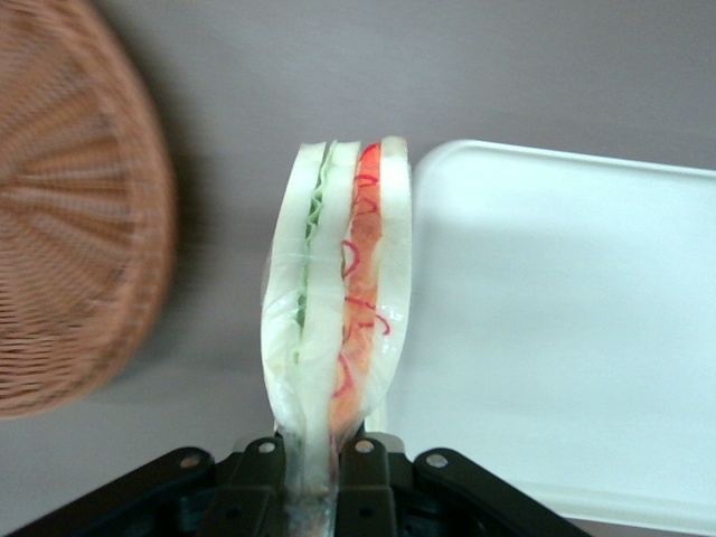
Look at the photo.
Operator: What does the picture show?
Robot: A gripper holds a wrapped sandwich between a round wicker basket and a white tray on a grey surface.
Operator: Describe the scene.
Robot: A black gripper holds a sandwich in clear wrapping above a grey surface. A round brown wicker basket is partly in view on the left, and a white rectangular tray with rounded corners is on the right.
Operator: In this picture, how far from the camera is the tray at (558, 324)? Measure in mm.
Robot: 297 mm
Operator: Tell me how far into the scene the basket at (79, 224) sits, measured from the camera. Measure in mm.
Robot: 281 mm
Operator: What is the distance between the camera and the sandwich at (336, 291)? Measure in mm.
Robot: 130 mm
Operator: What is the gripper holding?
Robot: A wrapped sandwich.
